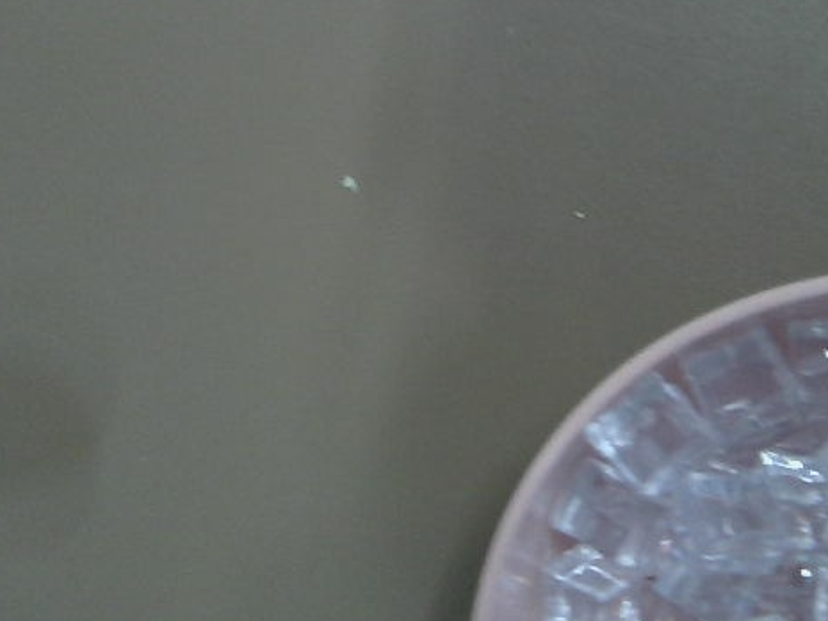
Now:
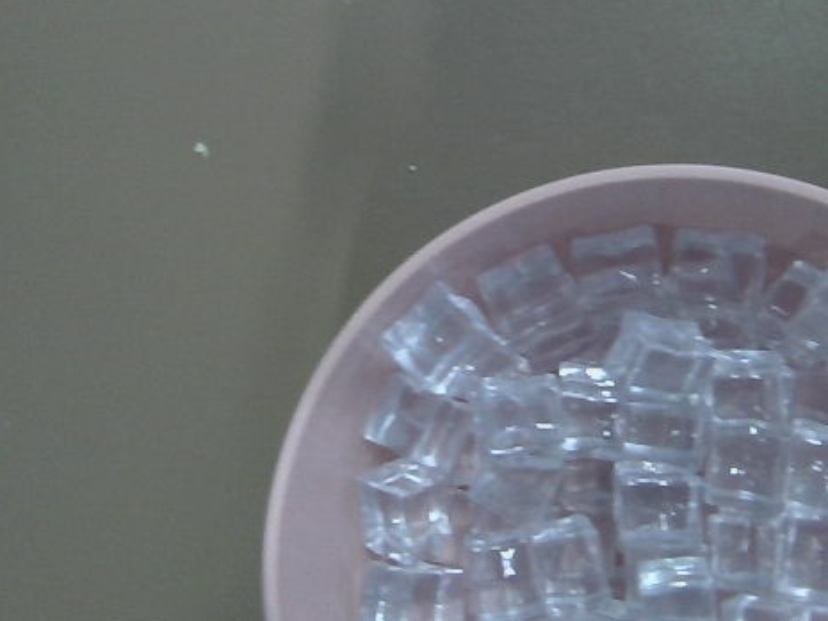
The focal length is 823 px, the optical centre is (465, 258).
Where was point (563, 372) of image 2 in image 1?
[768, 462]
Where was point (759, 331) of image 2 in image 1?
out of view
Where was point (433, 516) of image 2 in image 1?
[625, 613]
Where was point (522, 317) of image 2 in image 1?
[728, 405]
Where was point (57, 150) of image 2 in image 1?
[194, 180]
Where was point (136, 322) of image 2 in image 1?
[274, 365]
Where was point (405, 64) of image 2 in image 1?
[572, 101]
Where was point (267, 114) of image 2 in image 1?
[420, 151]
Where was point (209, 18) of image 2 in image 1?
[358, 45]
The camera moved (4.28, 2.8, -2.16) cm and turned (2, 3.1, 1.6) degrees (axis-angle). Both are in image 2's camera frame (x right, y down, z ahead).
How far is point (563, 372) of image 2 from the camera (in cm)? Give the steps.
Same point in image 1: (768, 462)
Lens distortion: small
Corrected for the turn = (768, 462) rotated by (-2, -3.1, -1.6) degrees = (727, 481)
Parallax in x = 727 - 563 = 164 px
Pixels from centre = 727 - 465 = 262 px
Depth = (focal length × move right - pixels from centre × move ahead) / parallax = (823 × 4.28 - 262 × (-2.16)) / 164 = (3522.44 - (-565.92)) / 164 = 4088.36 / 164 = 24.9 cm
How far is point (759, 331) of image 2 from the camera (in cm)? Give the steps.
Same point in image 1: out of view, so can't triangulate
Estimated depth ≈ 23.7 cm
